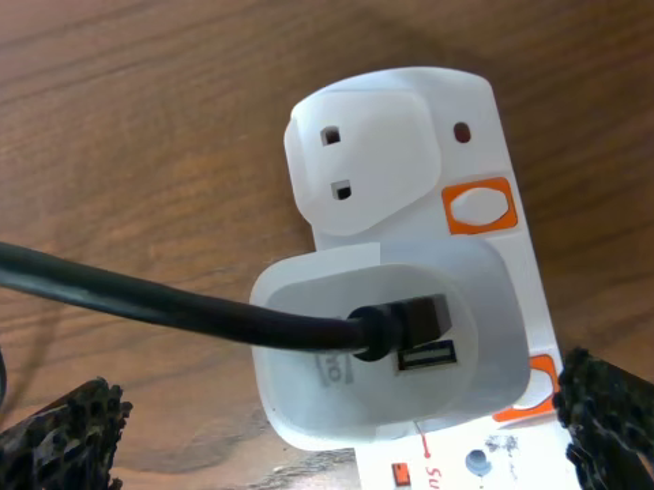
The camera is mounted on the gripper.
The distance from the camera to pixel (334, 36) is 17.5 centimeters.
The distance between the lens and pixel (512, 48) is 15.8 centimeters.
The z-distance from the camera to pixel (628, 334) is 14.2 centimeters.
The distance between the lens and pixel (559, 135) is 15.2 centimeters.
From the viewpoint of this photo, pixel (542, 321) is 13.1 centimeters away.
